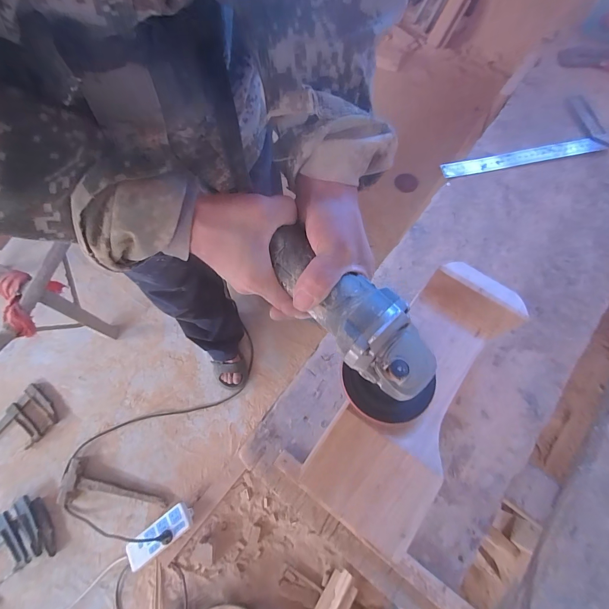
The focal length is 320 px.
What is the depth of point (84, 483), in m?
0.99
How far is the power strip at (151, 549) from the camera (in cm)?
93.6
